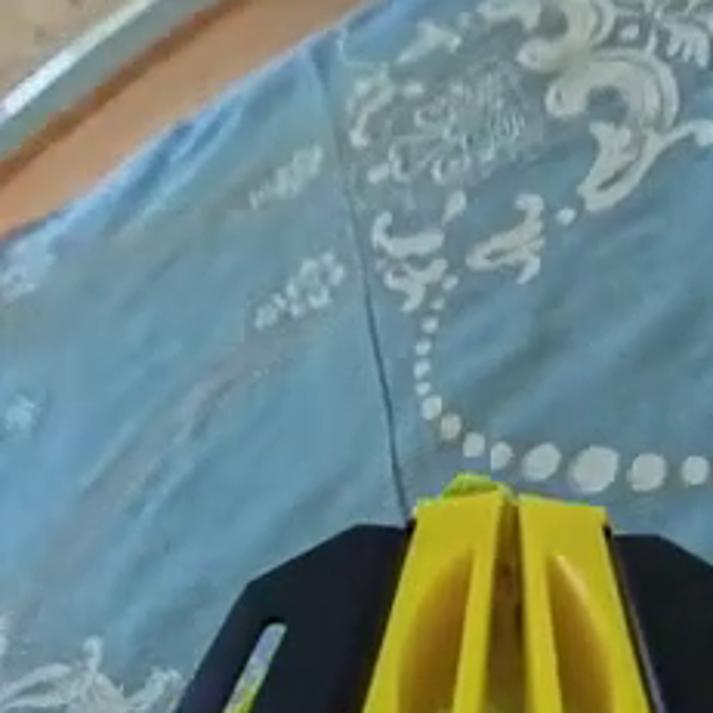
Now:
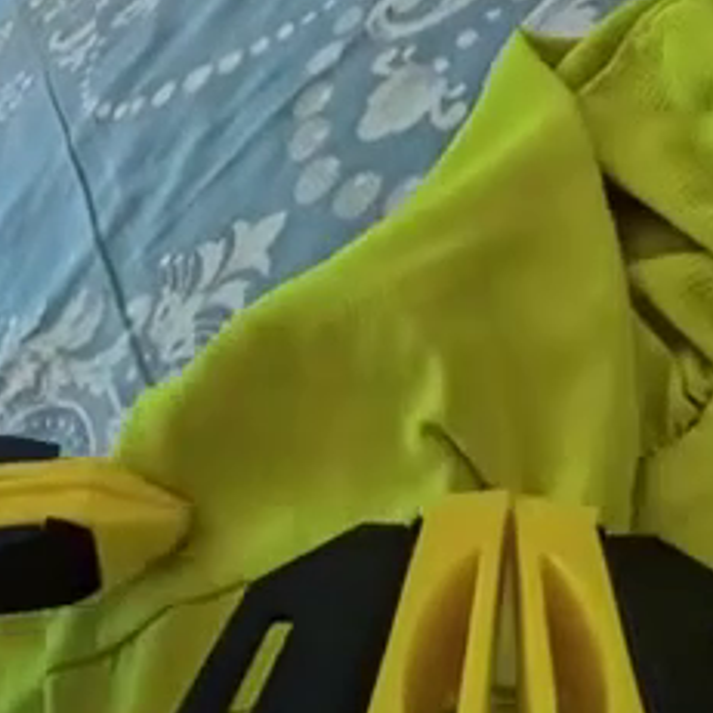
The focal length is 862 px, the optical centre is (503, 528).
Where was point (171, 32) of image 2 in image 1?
[558, 341]
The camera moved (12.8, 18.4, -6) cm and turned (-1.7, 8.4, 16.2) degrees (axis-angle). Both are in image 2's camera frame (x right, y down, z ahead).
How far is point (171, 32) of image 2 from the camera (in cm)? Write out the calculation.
Same point in image 1: (558, 341)
Lens distortion: too large to triangulate
Depth by eye ≈ 40.1 cm
